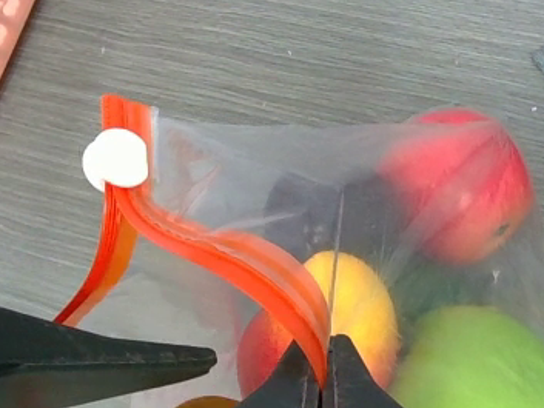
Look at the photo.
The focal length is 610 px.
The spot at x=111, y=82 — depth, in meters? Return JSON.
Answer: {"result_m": 0.441}
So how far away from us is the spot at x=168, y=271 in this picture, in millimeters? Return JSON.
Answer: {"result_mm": 411}
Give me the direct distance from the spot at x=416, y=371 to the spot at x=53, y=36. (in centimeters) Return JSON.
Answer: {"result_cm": 37.0}
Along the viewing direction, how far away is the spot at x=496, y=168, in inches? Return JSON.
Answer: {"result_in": 13.1}
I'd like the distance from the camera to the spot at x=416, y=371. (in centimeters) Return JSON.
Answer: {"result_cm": 21.4}
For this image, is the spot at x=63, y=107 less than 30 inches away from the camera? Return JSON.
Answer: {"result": true}
